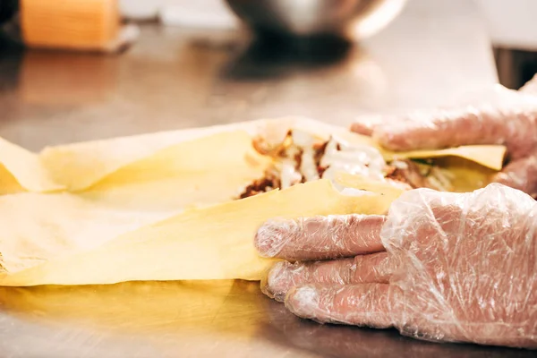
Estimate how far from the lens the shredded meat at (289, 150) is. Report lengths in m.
approx. 0.671 meters
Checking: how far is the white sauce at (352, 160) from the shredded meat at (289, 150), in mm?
approx. 43 millimeters
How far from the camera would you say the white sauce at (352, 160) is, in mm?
approx. 650 millimeters
